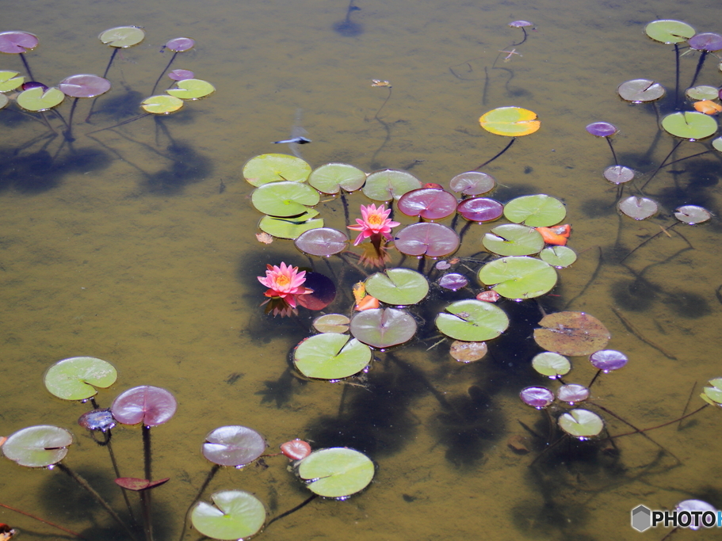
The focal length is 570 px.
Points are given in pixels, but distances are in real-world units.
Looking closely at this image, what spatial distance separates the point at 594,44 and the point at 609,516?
10.7ft

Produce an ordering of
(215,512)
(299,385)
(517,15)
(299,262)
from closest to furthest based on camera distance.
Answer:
1. (215,512)
2. (299,385)
3. (299,262)
4. (517,15)

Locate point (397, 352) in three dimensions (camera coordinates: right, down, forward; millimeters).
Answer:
(152, 340, 2378)

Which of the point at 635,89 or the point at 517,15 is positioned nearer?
the point at 635,89

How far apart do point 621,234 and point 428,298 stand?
1071 millimetres

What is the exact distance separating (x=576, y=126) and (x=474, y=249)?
124 centimetres

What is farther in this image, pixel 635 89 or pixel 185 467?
pixel 635 89

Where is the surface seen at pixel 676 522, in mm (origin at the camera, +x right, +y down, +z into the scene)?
(1055, 843, 1904)

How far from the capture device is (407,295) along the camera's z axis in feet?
8.11

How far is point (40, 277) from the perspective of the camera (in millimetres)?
2691

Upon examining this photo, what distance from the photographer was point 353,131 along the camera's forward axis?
3356 millimetres

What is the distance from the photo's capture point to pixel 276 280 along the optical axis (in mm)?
2485

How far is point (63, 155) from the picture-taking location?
3282 mm

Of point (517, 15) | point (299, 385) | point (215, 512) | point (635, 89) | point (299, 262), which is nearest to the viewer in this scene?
point (215, 512)

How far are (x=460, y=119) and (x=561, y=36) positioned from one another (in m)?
1.27

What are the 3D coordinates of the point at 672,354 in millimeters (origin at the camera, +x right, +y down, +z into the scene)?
(1293, 349, 2363)

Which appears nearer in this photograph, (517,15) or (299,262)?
(299,262)

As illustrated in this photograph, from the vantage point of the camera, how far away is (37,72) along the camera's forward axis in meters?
3.80

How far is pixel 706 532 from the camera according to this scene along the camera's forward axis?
6.17 feet

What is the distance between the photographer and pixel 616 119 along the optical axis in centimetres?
343

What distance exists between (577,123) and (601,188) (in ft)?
1.86

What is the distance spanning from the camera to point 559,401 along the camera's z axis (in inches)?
86.4

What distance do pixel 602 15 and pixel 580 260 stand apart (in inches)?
99.2
